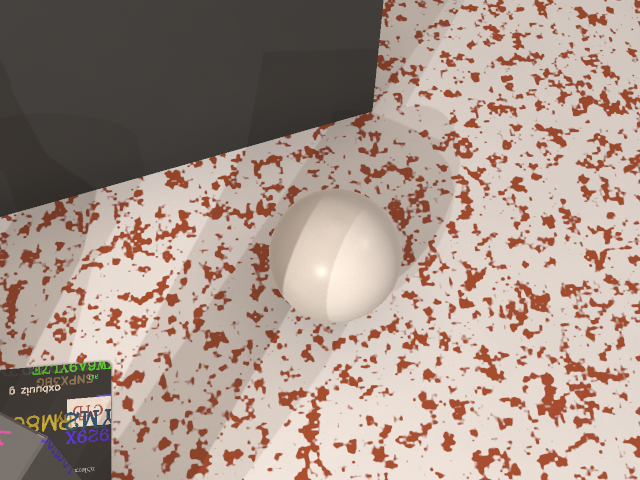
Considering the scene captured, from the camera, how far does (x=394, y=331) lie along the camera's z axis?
0.448 metres

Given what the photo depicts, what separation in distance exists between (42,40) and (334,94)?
0.147 metres

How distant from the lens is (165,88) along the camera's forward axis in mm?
431

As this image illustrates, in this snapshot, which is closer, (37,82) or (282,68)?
(37,82)

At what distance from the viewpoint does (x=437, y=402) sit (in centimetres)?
43.4

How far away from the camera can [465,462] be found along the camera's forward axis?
42.2 centimetres

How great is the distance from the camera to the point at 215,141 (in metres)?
0.478

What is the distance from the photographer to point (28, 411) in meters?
0.429

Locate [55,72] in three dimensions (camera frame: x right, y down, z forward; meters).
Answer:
(-0.104, -0.066, 0.399)

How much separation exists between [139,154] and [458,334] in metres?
0.166

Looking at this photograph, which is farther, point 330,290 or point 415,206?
point 415,206

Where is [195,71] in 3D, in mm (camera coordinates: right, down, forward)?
(-52, -71, 428)

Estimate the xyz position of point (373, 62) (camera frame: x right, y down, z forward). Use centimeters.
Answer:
(2.4, -8.1, 46.6)

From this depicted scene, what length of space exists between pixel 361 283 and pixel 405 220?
0.242ft

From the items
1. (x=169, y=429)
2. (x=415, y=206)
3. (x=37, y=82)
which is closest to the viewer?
(x=37, y=82)

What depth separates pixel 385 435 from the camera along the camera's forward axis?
42.7 cm

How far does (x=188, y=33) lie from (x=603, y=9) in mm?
241

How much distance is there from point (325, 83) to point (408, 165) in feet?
0.189

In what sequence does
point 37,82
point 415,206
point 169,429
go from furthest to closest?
point 415,206, point 169,429, point 37,82

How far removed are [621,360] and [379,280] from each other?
0.383 feet

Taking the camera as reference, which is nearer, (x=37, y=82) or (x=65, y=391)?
(x=37, y=82)

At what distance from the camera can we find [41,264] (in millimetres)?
461

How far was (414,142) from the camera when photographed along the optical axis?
1.621ft
